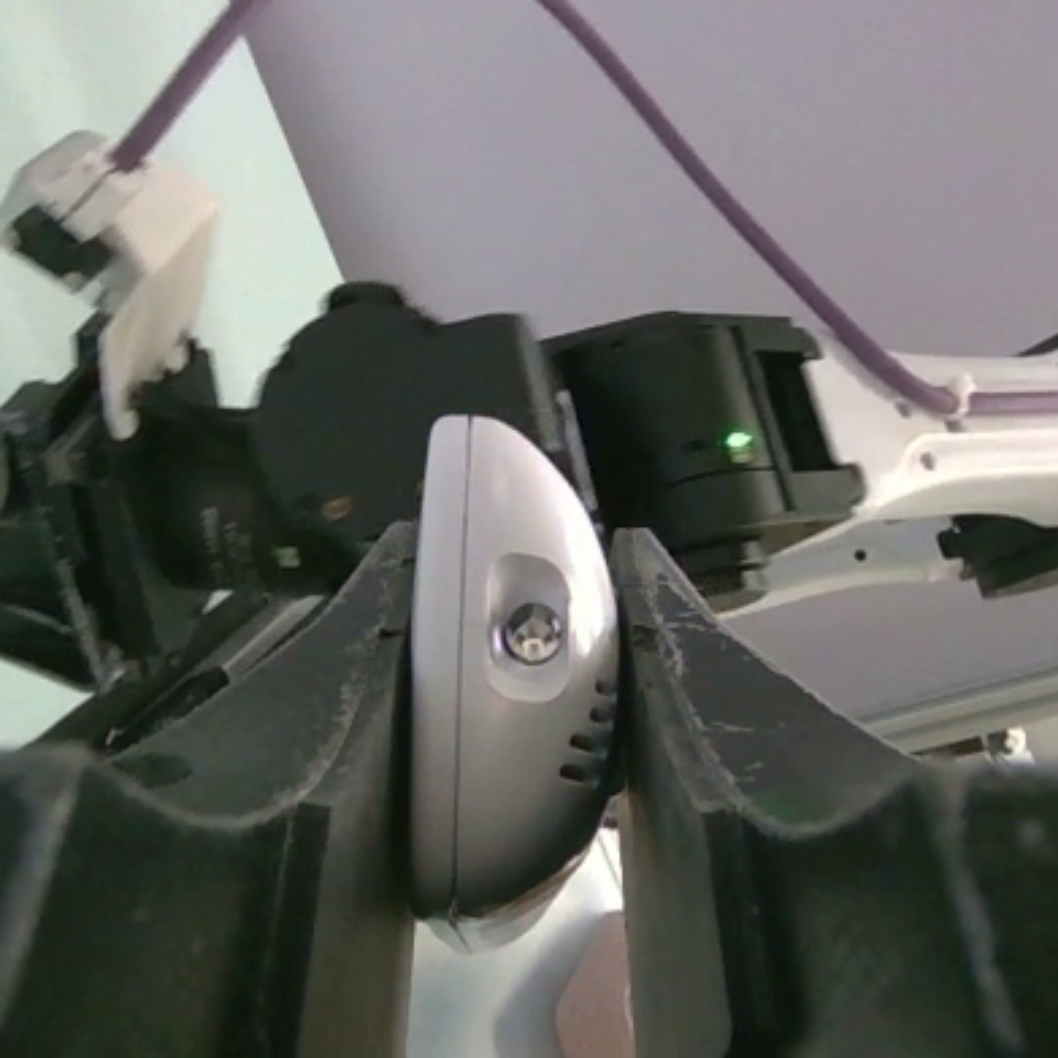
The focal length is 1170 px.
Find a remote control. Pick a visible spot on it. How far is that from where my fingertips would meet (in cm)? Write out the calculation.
Where the fingertips would meet: pixel (528, 559), depth ≈ 14.9 cm
Remote control: pixel (507, 680), depth ≈ 10.2 cm
Forward = object depth − fingertip depth = 10.2 − 14.9 = -4.7 cm
Right of the fingertips ≈ -0.1 cm
Down from the fingertips ≈ 0.5 cm
Straight-line distance = √(forward² + right² + down²) = √((-4.7)² + (-0.1)² + 0.5²) = 4.7 cm
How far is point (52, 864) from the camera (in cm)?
3.6
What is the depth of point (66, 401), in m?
0.319
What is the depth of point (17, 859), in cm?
3.4
